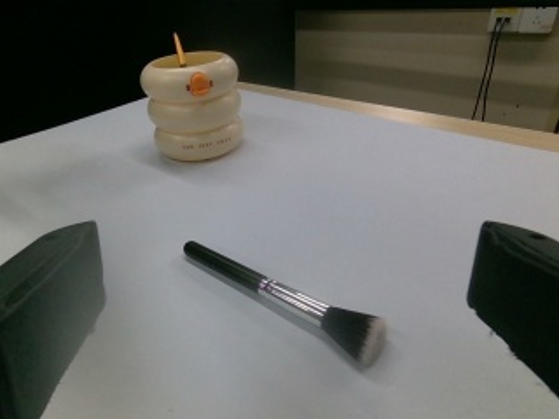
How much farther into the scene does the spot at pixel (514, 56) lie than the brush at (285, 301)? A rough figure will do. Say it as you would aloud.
One hundred four centimetres
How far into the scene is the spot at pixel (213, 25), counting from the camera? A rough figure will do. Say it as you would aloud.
One hundred twelve centimetres
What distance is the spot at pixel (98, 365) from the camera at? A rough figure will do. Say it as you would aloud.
Twenty centimetres
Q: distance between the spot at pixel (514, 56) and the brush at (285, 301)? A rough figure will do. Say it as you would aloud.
One hundred thirty-nine centimetres
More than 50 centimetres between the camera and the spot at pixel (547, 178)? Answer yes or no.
No
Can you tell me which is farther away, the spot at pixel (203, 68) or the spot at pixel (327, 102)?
The spot at pixel (327, 102)
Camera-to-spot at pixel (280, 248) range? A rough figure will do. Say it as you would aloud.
Twenty-seven centimetres
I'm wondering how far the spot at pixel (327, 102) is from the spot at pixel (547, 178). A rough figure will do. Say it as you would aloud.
Thirty-four centimetres
